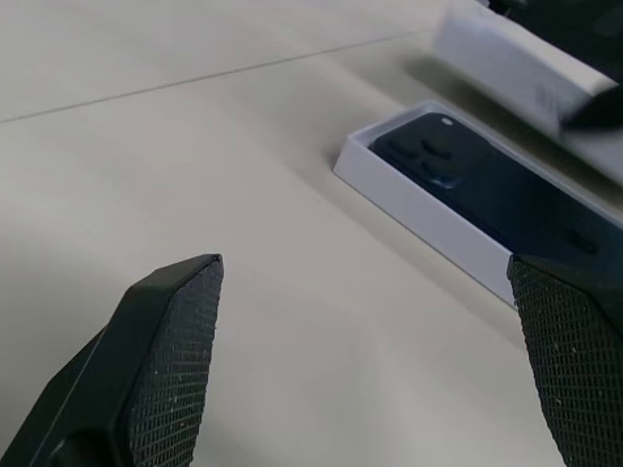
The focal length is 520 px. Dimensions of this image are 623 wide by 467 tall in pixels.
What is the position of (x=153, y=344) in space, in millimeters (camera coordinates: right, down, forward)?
(-20, 14, 66)

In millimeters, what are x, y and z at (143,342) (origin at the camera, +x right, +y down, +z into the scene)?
(-22, 14, 67)

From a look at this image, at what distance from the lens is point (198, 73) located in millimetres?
276

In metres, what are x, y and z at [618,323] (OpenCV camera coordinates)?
(0.041, 0.012, 0.068)

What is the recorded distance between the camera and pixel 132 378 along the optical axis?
0.202 ft

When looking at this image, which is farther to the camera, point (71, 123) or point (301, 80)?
point (301, 80)

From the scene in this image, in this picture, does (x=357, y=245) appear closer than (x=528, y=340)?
No

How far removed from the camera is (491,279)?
219 millimetres

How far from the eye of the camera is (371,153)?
0.759 feet

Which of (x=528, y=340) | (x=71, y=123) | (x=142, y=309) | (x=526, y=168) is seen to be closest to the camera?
(x=142, y=309)

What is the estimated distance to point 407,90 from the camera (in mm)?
348

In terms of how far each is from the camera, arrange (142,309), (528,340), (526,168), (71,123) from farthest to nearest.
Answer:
(526,168)
(71,123)
(528,340)
(142,309)

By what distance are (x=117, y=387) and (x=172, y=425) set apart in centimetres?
1.5

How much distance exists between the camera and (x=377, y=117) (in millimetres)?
307

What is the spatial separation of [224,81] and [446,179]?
0.427 feet

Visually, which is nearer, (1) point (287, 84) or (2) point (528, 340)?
(2) point (528, 340)

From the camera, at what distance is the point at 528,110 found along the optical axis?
0.324m

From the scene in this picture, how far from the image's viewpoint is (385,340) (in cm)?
17.8

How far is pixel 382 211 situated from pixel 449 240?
34 millimetres

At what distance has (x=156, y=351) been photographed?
0.219 ft

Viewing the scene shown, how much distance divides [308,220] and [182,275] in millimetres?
133

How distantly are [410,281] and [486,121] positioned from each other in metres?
0.184
